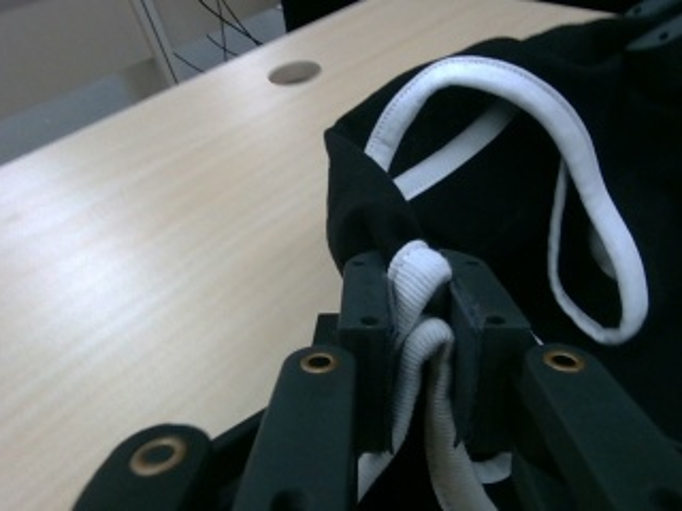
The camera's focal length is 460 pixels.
need distance the spot at pixel (x=512, y=363) to the spot at pixel (x=231, y=397)
I need it in centimetres. 16.1
Depth-wise, the spot at pixel (x=231, y=397) or the spot at pixel (x=542, y=160): which comes first? spot at pixel (x=542, y=160)
The spot at pixel (x=512, y=363): more than 6 centimeters from the lens or not? (yes/no) Yes
Camera-wise, the spot at pixel (x=263, y=122) or the spot at pixel (x=312, y=50), which is closer? spot at pixel (x=263, y=122)
Distance from camera to the spot at pixel (x=126, y=231): does it exceed 60 centimeters? (yes/no) No
Depth to the spot at pixel (x=295, y=111), please. I need it in centimetres. 38.5
